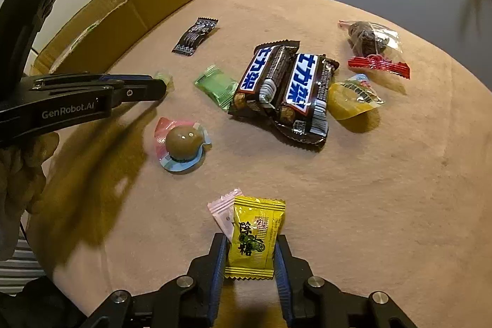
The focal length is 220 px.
Q1. If the pink packet located at (224, 215) and the yellow jelly cup were swept leftward together in the camera's view, which of the pink packet located at (224, 215) or the yellow jelly cup would be at the back, liable to be bumped from behind?
A1. the yellow jelly cup

Q2. From the camera's perspective, is 'to the left of the yellow candy packet located at (254, 236)' a wrong description of where the yellow jelly cup is?
A2. yes

